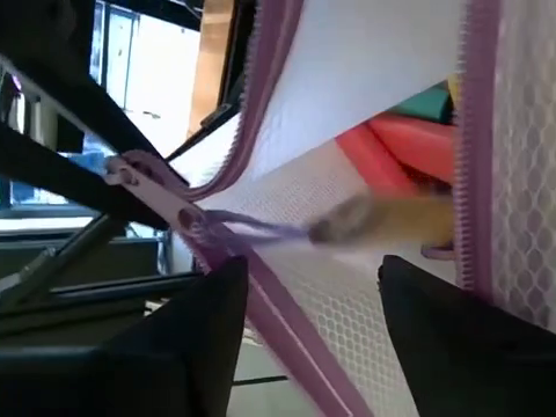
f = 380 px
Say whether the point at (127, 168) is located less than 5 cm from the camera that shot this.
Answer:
No.
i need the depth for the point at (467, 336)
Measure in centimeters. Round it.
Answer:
About 6 cm.
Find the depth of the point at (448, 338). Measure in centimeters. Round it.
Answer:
About 7 cm.
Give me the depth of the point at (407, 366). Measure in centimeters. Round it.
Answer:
About 9 cm.
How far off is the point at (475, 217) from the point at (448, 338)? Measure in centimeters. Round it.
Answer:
About 3 cm.
